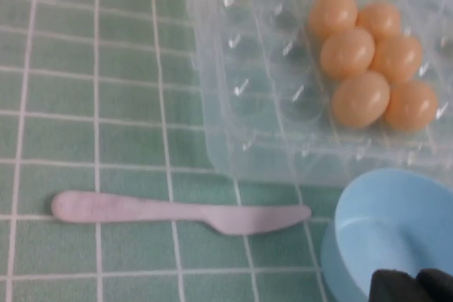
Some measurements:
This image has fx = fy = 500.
Give me the width of the egg at (360, 99), please. (Unit: inches) -> 1.9 inches or so.
Give me the depth of the egg at (360, 99). (Unit: inches) -> It's about 15.2 inches away.
